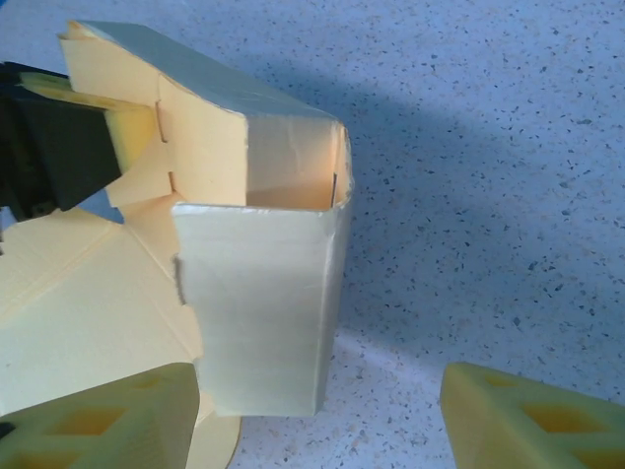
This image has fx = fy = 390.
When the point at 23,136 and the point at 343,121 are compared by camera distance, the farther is the point at 343,121.
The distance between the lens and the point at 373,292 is 0.227 meters.
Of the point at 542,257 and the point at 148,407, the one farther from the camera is the point at 542,257.
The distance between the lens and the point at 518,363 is 0.191 meters.
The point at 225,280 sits 0.105 meters from the camera.
